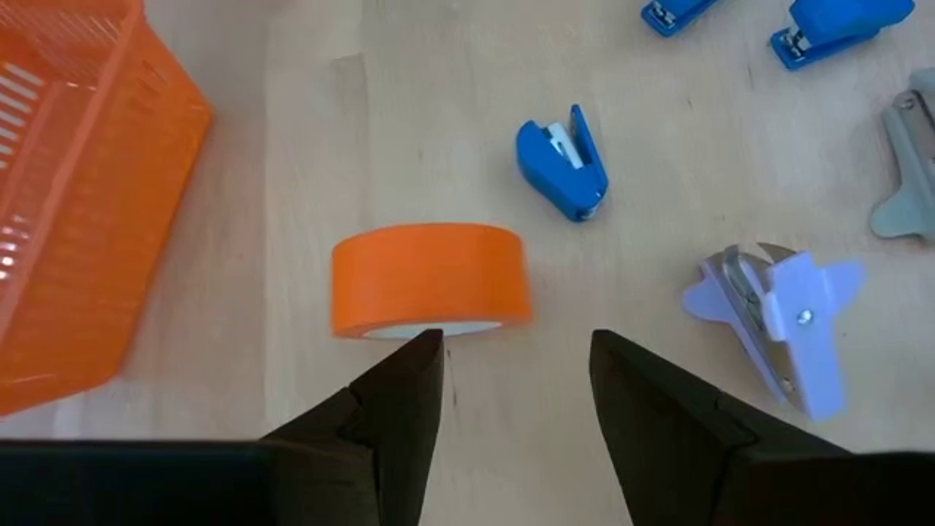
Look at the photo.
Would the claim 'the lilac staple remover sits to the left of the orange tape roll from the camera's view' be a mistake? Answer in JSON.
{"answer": "yes"}
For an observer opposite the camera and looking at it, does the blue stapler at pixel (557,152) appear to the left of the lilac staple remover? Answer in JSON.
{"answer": "no"}
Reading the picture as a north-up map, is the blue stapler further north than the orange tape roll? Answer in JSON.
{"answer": "yes"}
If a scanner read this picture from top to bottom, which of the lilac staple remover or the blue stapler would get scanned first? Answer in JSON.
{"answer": "the blue stapler"}
